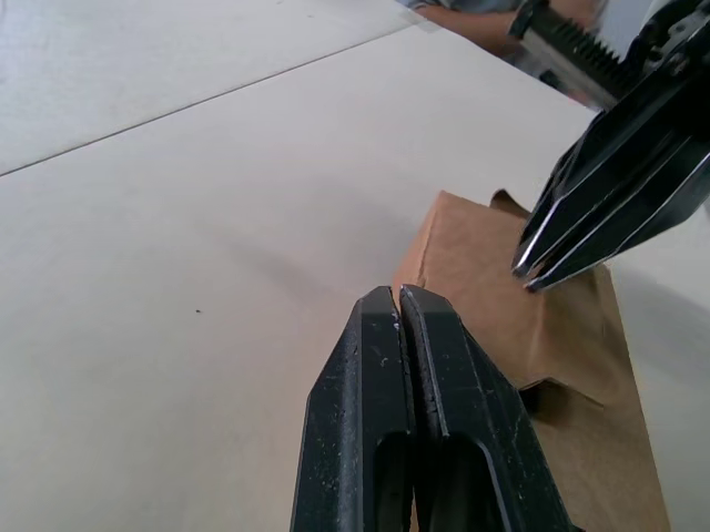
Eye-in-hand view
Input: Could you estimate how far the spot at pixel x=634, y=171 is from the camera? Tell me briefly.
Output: Maybe 10.0 centimetres.
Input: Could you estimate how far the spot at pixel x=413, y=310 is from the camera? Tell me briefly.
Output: 7.8 centimetres from the camera.
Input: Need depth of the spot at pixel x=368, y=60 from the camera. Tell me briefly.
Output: Roughly 37.0 centimetres from the viewpoint.
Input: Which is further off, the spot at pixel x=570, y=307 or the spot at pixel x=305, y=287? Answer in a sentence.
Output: The spot at pixel x=305, y=287 lies farther out.
